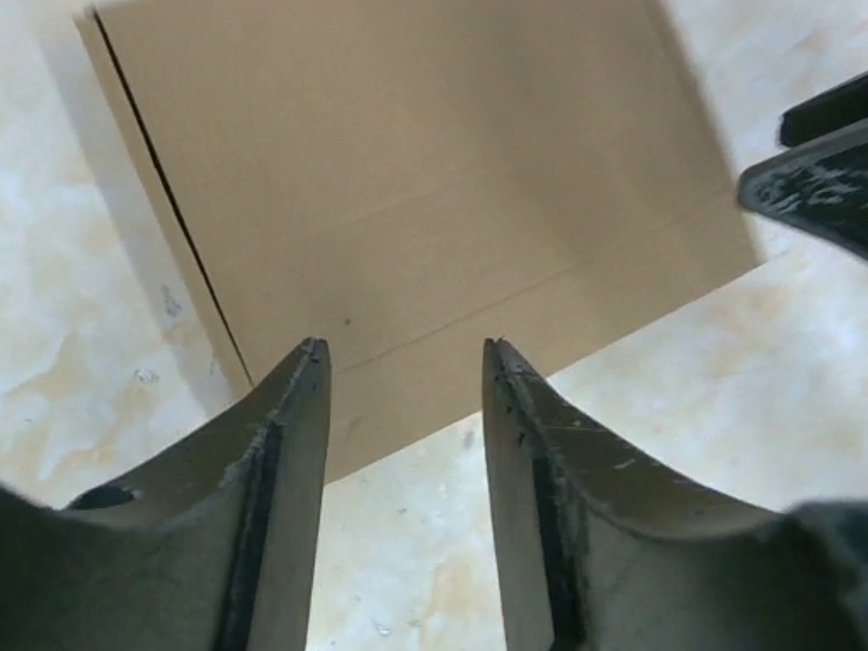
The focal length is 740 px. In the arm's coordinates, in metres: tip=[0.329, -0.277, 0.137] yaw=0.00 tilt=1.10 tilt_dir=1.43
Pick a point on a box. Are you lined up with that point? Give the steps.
Box: at (405, 101)
Where the gripper would land, going straight down: (321, 384)
Offset right in the image ≈ 0.019 m
Offset up in the image ≈ 0.090 m
Image right, in the arm's axes = (cos(yaw), sin(yaw)) = (cos(0.00), sin(0.00)) = (1.000, 0.000)
Image up, in the arm's axes = (-sin(yaw), cos(yaw)) = (0.000, 1.000)
Move = offset right × image right + offset up × image up = 0.019 × (1.000, 0.000) + 0.090 × (0.000, 1.000) = (0.019, 0.090) m
Goal = tip + move = (0.329, -0.277) + (0.019, 0.090) = (0.348, -0.187) m
Length of the move = √(0.019² + 0.090²) = 0.092 m
Lined up (within 0.02 m)? 0.092 ≥ 0.02, so no
